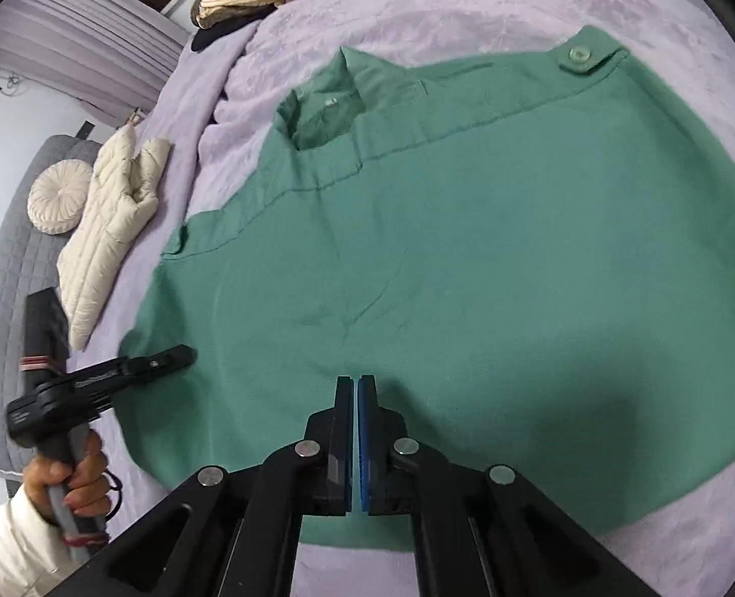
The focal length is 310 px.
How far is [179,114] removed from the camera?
478 millimetres

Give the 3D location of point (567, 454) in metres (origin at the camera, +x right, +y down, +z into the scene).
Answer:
(0.094, 0.071, 0.109)

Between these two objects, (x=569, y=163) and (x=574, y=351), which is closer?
(x=574, y=351)

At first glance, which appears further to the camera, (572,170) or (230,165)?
(230,165)

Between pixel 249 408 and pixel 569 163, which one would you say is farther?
pixel 249 408

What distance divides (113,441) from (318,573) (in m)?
0.40

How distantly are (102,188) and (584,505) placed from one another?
0.64 meters

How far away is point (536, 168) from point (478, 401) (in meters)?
0.14

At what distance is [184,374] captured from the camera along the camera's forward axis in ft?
0.72

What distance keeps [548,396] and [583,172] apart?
0.13 meters

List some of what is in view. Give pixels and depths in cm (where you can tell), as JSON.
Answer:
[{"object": "cream quilted jacket", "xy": [111, 220], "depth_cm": 32.5}, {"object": "round cushion", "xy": [57, 202]}]

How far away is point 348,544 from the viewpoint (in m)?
0.14

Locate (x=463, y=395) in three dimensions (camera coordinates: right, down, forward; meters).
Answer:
(0.046, 0.045, 0.138)

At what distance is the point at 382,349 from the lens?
0.17 metres

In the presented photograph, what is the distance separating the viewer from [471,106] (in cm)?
18.5

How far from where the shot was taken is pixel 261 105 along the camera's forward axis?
1.029 feet

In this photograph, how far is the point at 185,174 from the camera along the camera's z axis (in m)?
0.38

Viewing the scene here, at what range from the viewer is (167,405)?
208 mm
